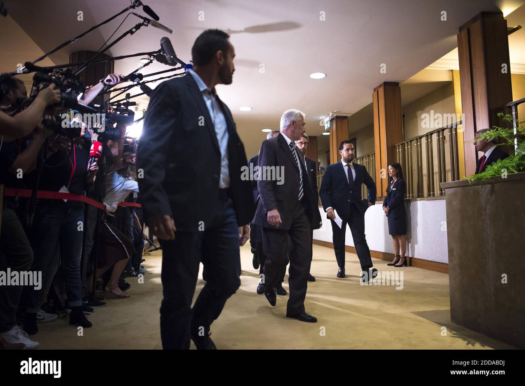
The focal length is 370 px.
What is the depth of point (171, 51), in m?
2.701
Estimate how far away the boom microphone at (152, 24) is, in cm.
321.3
